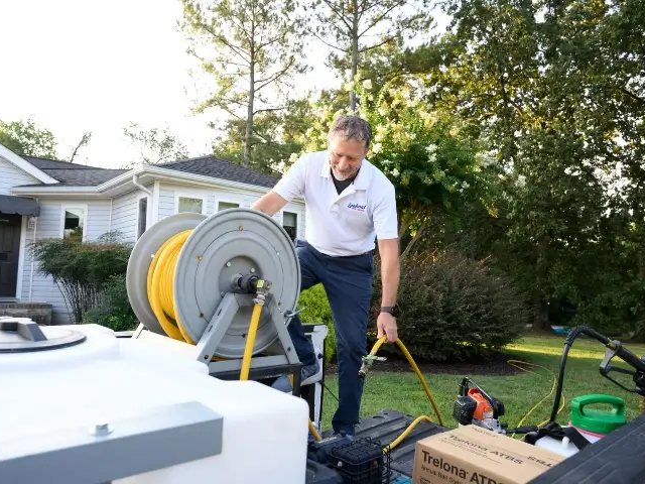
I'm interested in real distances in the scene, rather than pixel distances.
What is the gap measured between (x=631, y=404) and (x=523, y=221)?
13.6 metres

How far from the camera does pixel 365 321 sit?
2968mm

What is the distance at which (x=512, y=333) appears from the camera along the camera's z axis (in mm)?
8706

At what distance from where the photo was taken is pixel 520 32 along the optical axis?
19267mm

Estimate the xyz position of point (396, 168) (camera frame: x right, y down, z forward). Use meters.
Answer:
(1.47, -1.45, 10.78)

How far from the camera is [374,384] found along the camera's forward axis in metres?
6.32

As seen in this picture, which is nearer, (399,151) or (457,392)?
(457,392)

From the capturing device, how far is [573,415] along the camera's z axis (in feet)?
6.83

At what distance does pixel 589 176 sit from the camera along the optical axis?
699 inches

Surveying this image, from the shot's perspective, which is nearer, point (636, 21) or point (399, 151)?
point (399, 151)

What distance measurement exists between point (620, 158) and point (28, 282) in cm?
1795

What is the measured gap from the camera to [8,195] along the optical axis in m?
13.6

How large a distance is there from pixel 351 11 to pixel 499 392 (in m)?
16.1

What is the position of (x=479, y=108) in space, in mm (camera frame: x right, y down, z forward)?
(5995, -5110, 20849)

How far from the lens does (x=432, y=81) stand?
20.7 m

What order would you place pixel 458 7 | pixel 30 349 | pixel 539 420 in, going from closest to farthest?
pixel 30 349, pixel 539 420, pixel 458 7

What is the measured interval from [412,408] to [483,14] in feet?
59.2

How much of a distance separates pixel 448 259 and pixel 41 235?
10349mm

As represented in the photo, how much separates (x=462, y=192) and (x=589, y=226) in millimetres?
9084

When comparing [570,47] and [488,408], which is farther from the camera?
[570,47]

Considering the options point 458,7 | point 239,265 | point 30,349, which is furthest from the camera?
point 458,7

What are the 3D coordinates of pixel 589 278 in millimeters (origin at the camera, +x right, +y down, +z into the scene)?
(9462, 1305, 19388)

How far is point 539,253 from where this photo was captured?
19.8 metres
